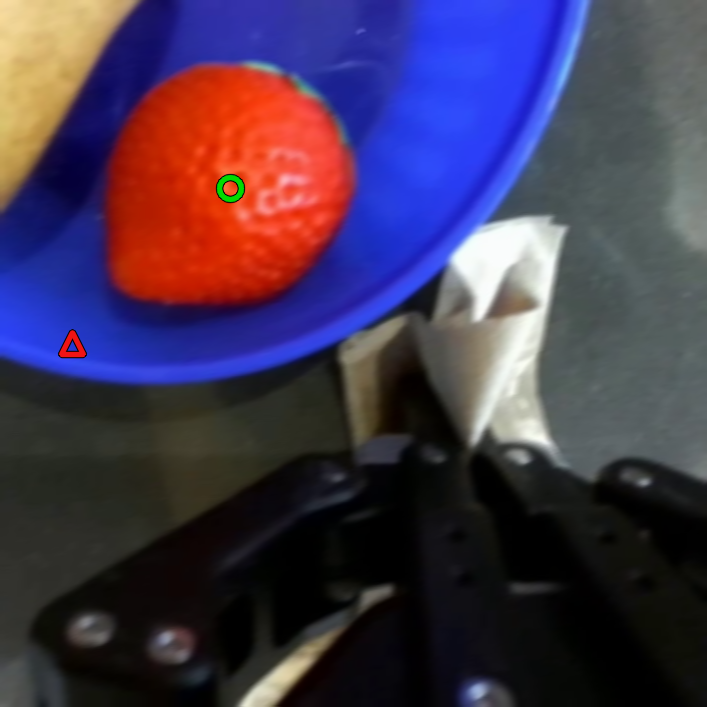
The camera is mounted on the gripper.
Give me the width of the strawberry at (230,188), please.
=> approximately 4 centimeters
